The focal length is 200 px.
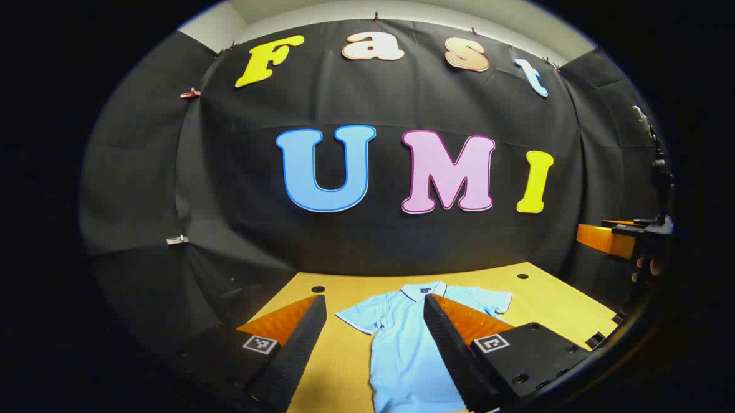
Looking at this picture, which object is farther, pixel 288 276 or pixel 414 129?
pixel 288 276

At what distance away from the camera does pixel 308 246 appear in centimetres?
72.2

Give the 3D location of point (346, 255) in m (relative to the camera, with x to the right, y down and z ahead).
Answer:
(-0.079, 0.209, 0.735)

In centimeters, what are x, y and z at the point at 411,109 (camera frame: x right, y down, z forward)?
(14.5, -37.7, 60.2)

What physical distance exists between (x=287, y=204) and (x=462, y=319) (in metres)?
0.670

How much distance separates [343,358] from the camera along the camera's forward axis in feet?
1.074

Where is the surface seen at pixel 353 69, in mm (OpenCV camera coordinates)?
(-62, -566, 570)

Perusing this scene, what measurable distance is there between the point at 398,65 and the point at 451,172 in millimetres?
507

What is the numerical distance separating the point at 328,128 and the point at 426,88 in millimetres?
388

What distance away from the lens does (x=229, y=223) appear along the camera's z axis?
663 mm

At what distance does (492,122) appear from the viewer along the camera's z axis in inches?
23.46

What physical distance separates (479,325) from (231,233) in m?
0.840

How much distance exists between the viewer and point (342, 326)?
1.514ft

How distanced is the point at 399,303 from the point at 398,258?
0.203m

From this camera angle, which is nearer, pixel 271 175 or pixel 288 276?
pixel 271 175

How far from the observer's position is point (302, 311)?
0.118 m

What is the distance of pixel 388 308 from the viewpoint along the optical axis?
1.830 ft

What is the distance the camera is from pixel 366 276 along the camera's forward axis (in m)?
0.775

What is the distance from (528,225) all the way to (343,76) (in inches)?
39.79

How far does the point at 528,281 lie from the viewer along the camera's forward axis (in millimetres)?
557
